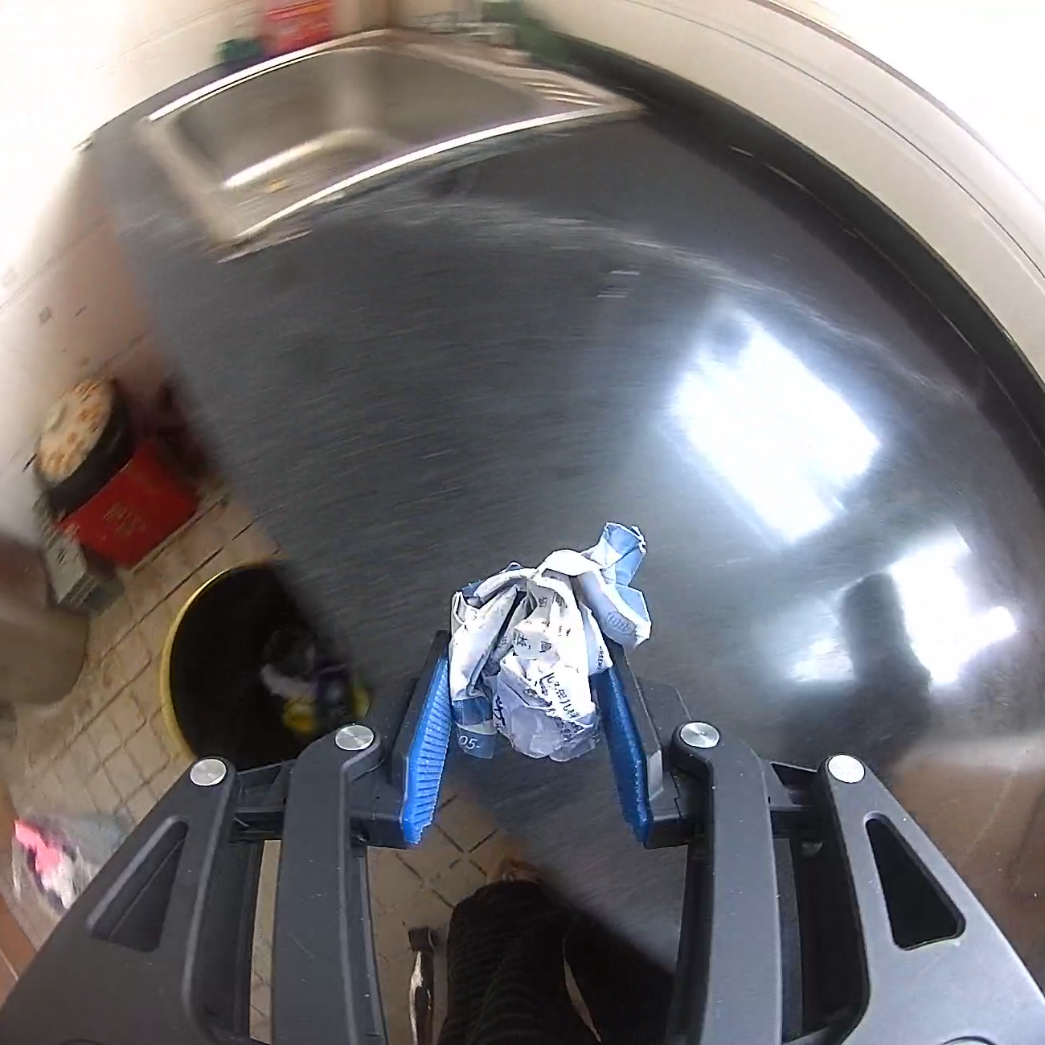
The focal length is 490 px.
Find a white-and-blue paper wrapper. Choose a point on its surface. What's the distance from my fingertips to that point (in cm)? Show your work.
Where the fingertips would meet: at (519, 652), depth: about 13.1 cm
White-and-blue paper wrapper: at (526, 651), depth: about 9.8 cm
Forward = object depth - fingertip depth = 9.8 - 13.1 = -3.3 cm
Right of the fingertips: about 0.2 cm
Down from the fingertips: about -0.9 cm
Total distance = sqrt(forward^2 + right^2 + down^2) = sqrt((-3.3)^2 + 0.2^2 + (-0.9)^2) = 3.4 cm
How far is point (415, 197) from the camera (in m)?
0.251
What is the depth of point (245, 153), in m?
0.456
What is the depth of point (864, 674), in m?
0.173
